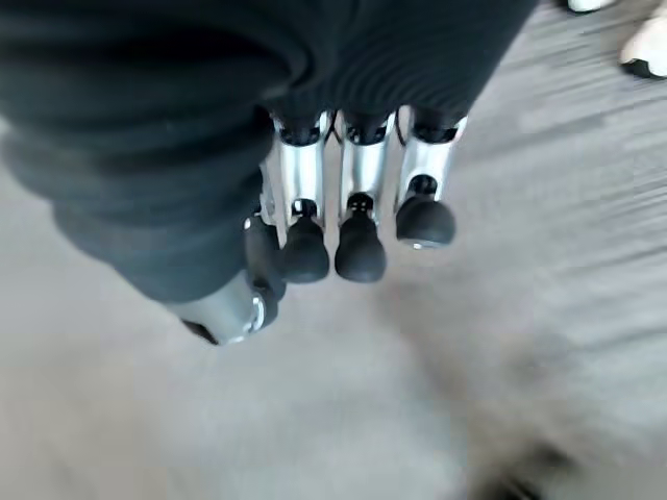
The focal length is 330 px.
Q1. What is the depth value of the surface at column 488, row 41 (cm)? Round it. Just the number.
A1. 7

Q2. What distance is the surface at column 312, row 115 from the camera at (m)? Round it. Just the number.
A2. 0.09

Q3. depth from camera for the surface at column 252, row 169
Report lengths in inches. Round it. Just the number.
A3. 3

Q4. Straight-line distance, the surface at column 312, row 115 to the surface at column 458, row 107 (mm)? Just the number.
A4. 38

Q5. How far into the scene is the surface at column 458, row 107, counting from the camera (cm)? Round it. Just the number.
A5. 9

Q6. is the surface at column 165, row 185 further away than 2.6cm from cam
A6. Yes.

